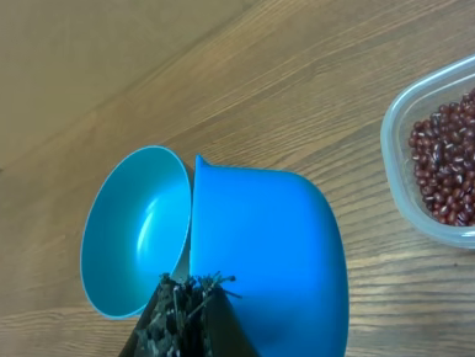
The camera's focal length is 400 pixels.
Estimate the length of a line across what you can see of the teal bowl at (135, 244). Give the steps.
Real size: about 16.3 cm
Opposite edges: (129, 315), (141, 150)
Size in pixels = sqrt((141 - 129)^2 + (315 - 150)^2) = 165 px
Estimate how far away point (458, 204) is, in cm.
24.6
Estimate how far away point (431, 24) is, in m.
0.360
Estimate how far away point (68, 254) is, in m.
0.646
